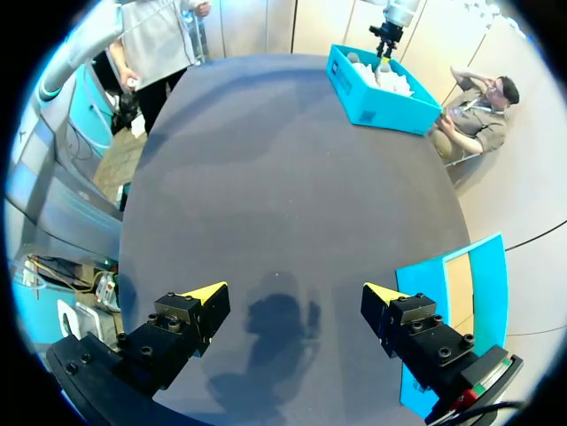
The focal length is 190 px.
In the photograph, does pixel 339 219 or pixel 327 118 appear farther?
pixel 327 118

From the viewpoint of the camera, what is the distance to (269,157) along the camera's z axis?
0.413m

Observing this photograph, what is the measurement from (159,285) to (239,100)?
55.6cm

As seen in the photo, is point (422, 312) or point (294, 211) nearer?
point (422, 312)

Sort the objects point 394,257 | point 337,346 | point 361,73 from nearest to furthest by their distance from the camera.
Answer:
point 337,346 → point 394,257 → point 361,73

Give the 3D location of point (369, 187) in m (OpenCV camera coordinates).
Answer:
(0.172, -0.071, 0.409)

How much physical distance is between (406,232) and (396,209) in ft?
0.195

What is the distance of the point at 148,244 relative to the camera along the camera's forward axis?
319mm

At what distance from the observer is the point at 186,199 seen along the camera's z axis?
14.29 inches

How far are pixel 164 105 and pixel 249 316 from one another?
2.495ft

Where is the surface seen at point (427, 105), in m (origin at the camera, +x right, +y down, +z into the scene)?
(0.391, -0.336, 0.376)

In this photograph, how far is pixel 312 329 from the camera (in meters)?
0.298

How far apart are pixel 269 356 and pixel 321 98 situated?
0.701m

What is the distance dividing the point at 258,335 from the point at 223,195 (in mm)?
286

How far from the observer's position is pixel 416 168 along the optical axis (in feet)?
1.481

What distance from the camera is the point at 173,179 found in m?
0.377

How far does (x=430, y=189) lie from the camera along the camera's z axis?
0.432 m

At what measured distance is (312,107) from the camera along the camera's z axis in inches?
19.34

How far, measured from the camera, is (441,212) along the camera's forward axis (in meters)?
0.410

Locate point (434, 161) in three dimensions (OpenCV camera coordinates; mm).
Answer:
(462, -191, 477)

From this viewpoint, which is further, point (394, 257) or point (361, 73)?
point (361, 73)

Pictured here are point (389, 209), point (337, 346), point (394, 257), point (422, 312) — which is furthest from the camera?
point (389, 209)

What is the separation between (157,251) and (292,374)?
0.373m
